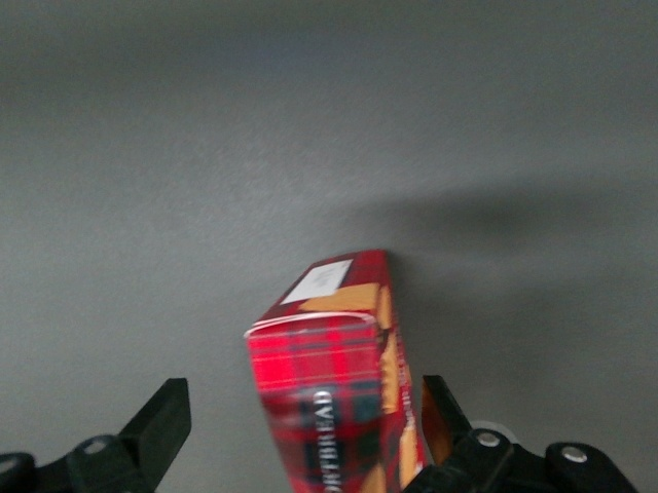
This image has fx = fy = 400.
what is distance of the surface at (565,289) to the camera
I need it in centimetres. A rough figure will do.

The surface at (565,289) sits about 22 centimetres away.

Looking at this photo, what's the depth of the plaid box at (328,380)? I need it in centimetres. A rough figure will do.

12 centimetres, roughly.

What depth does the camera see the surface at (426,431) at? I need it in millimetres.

139 millimetres, roughly.

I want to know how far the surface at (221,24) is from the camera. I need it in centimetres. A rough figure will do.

Roughly 22 centimetres from the viewpoint.

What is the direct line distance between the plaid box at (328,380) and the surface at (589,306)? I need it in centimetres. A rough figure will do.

Straight line: 17 centimetres.

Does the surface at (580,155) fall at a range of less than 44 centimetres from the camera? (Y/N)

Y

